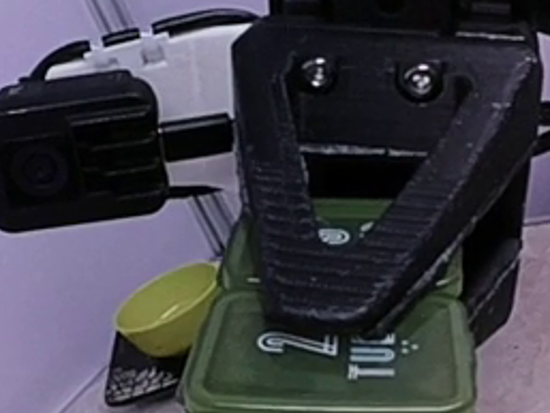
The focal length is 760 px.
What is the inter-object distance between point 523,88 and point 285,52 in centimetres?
5.0

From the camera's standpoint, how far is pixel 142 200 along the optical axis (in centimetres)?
19.2

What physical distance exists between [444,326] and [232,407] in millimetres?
33

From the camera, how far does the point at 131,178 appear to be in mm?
190

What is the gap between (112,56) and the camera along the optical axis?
0.652 feet

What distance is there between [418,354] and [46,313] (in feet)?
2.34

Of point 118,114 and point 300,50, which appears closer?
point 300,50

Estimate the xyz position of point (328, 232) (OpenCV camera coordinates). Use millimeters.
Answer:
(9, 4, 129)

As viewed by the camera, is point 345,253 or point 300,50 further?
point 300,50

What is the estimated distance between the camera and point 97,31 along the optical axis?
2.834ft

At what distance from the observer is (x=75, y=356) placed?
0.78m

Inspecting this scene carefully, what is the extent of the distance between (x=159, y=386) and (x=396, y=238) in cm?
57.6

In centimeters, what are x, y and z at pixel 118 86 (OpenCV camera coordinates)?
(-4.0, -3.0, 18.7)

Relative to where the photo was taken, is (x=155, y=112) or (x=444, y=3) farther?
(x=155, y=112)

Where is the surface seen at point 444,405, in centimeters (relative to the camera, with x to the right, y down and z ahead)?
(2.2, 2.6, 9.5)

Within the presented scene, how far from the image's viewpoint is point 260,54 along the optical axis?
0.519 ft

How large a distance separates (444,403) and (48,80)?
0.14 m

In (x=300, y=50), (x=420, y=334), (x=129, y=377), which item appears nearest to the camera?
(x=420, y=334)

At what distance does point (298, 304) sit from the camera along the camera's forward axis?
108 mm

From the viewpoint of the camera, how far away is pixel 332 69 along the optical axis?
0.15 metres

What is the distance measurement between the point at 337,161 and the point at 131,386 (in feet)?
1.85

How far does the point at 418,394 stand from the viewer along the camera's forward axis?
3.82 inches

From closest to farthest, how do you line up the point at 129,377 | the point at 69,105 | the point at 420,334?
the point at 420,334, the point at 69,105, the point at 129,377
